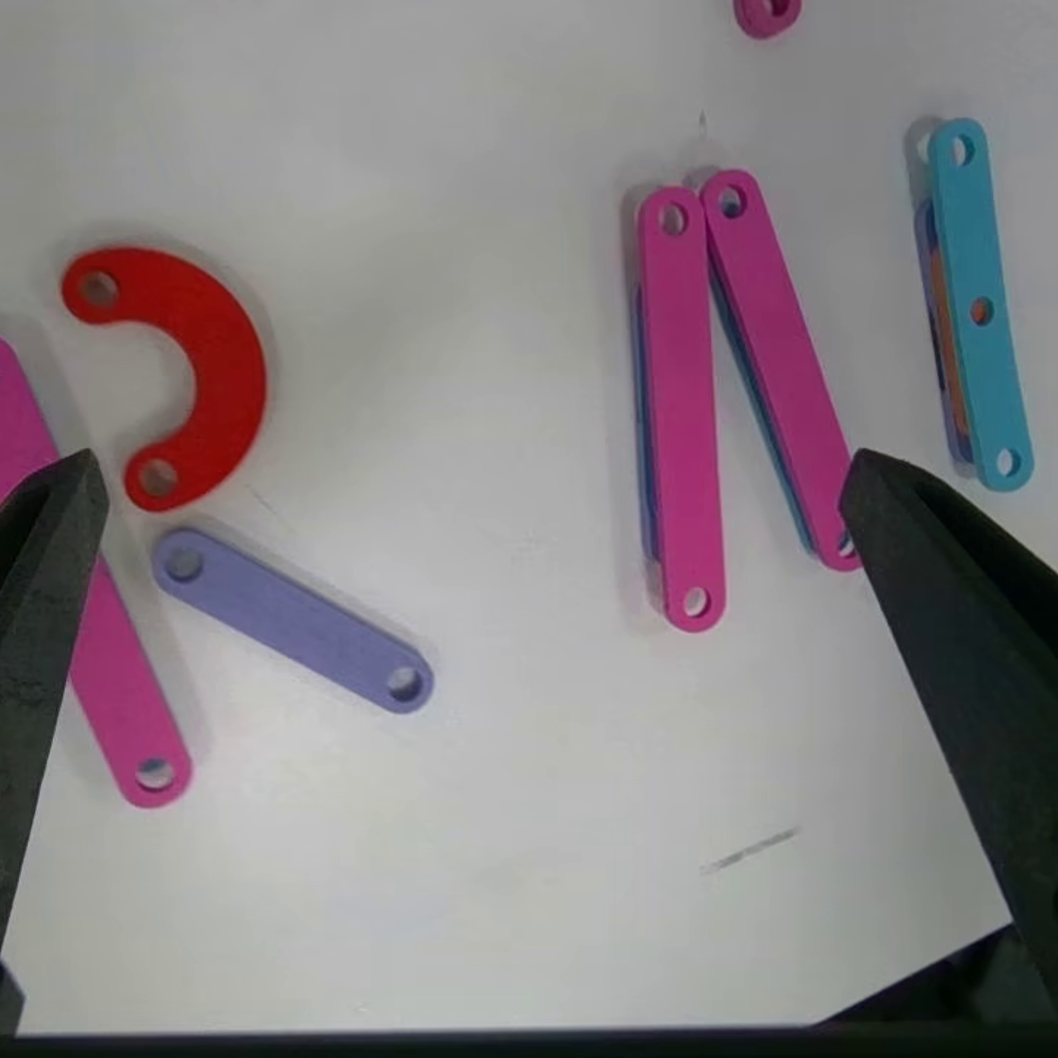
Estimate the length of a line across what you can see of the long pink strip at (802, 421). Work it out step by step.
True size ~ 13.0 cm
Edges: (719, 174), (853, 569)
Size in pixels = sqrt((853 - 719)**2 + (569 - 174)**2) = 417 px
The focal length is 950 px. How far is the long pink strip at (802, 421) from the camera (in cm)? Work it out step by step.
Distance from the camera = focal length * true size / size in pixels = 950 * 13.0 / 417 = 29.6 cm
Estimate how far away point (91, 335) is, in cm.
24.5
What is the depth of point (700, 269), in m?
0.27
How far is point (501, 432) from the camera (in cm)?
27.6
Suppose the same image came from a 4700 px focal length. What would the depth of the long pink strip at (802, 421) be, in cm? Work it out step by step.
Distance from the camera = focal length * true size / size in pixels = 4700 * 13.0 / 417 = 146.5 cm
